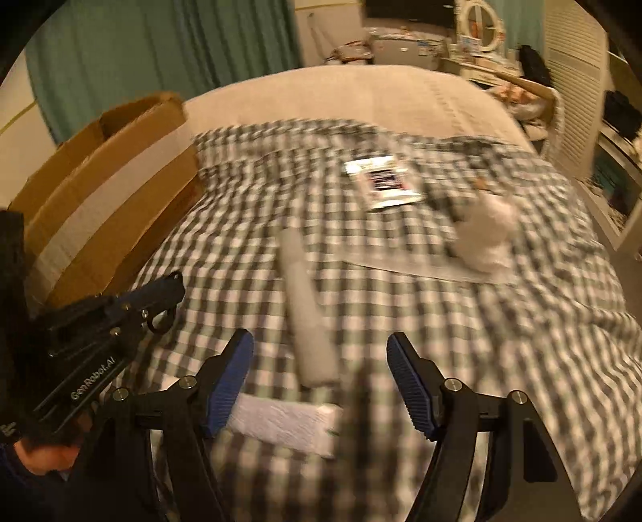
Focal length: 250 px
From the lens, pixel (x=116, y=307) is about 11.6 centimetres away.
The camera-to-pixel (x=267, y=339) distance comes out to 16.3 centimetres.
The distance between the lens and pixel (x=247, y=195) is 25.7 centimetres.
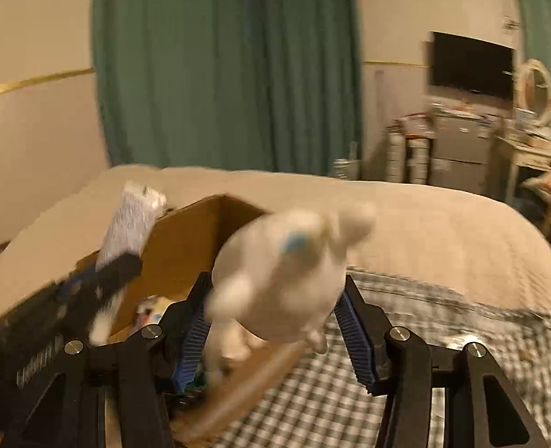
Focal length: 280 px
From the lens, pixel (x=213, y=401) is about 18.8 centimetres away.
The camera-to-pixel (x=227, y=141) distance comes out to 190.0 centimetres.
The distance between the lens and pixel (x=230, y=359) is 25.0 centimetres.
